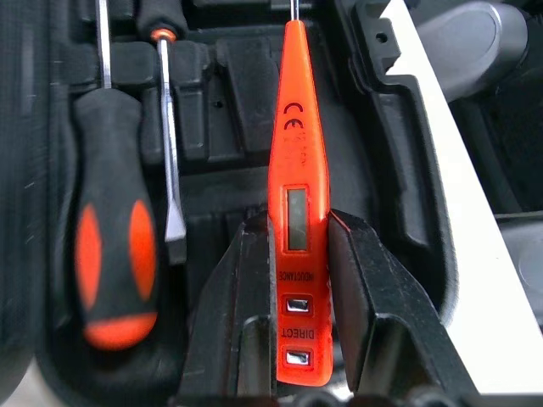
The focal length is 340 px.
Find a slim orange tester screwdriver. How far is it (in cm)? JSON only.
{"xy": [297, 170], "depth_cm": 9.2}
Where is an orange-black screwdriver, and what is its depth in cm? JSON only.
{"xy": [114, 280], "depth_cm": 10.2}
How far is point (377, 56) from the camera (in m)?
0.136
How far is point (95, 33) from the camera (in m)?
0.140
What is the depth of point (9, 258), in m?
0.102
